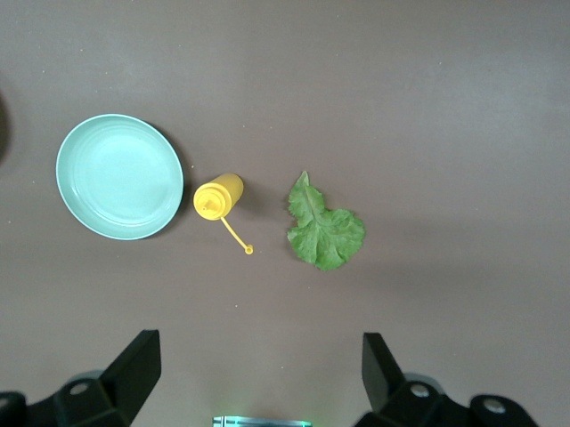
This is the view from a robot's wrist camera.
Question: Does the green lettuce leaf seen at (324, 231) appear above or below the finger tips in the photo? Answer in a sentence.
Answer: The green lettuce leaf seen at (324, 231) appears above the finger tips in the photo.

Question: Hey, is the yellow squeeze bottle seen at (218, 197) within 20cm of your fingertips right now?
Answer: No.

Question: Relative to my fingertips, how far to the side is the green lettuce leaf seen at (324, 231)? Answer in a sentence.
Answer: The left/right displacement of the green lettuce leaf seen at (324, 231) relative to the tool tip is 7.7cm to the right.

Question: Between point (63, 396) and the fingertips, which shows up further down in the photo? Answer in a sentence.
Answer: Point (63, 396) is further down in the photo.

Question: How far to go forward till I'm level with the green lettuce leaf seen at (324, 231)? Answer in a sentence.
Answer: Looking down the gripper's axis, the fingertips are behind the green lettuce leaf seen at (324, 231) by 41.0cm.

